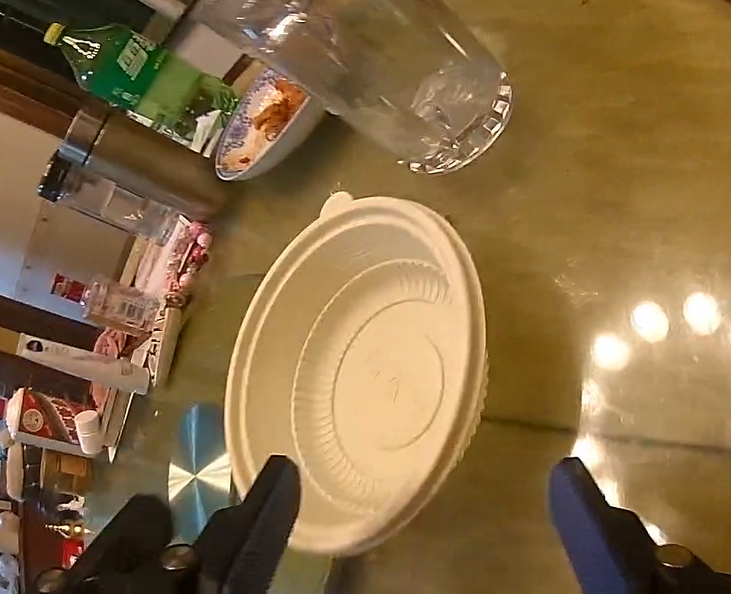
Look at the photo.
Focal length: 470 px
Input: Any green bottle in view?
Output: Yes.
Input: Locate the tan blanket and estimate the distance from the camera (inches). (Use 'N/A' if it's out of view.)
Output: N/A
